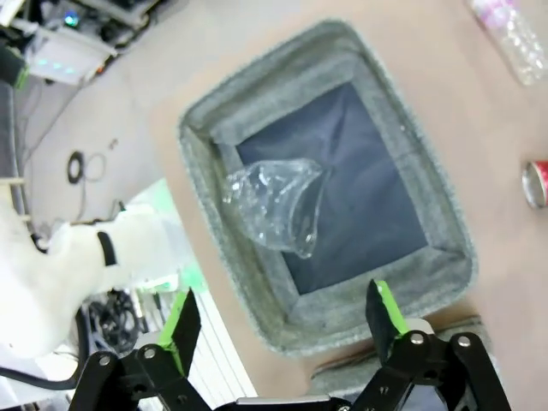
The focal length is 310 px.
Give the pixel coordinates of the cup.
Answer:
[276,205]

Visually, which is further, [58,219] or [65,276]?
[58,219]

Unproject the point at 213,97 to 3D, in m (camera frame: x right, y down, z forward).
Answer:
(-0.063, -0.125, 0.321)

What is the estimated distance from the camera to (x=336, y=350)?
35.2 centimetres

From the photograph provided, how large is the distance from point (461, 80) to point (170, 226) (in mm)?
541

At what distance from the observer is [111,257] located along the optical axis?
1.433 feet

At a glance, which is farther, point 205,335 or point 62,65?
point 62,65

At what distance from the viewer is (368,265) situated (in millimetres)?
332

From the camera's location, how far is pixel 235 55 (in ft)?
1.28

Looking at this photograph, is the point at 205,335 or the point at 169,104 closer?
the point at 169,104

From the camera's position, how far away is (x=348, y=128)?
13.13 inches

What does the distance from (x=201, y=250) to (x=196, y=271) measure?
185 mm

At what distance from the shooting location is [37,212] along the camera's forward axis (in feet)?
6.98

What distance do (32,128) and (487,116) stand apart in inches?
125.22

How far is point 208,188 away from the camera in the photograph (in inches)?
13.04

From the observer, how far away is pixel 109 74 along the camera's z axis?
1.76m

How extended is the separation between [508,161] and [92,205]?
207.0 cm

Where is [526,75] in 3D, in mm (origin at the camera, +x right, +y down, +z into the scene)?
(297, -159, 251)
